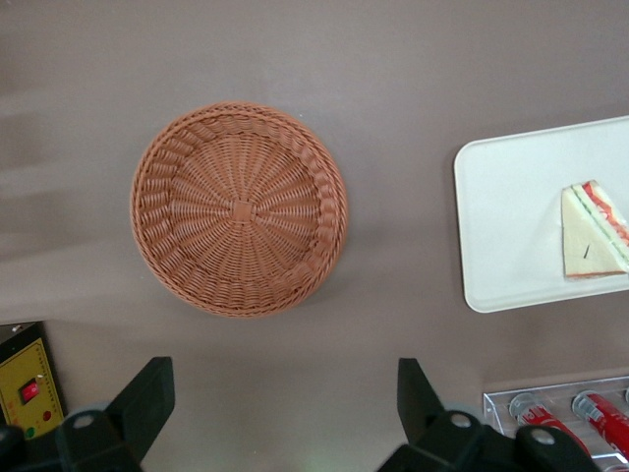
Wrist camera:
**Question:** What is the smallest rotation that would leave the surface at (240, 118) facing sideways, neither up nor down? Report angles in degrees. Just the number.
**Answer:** 29

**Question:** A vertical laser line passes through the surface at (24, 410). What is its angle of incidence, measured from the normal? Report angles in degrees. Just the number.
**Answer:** 88

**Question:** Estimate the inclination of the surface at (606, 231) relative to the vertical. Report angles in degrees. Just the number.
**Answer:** 41

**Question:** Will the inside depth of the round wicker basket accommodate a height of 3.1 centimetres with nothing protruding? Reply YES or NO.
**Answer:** YES

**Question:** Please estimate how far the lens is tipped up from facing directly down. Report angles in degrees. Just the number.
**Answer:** 11

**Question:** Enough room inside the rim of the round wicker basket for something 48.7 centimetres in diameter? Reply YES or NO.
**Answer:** NO

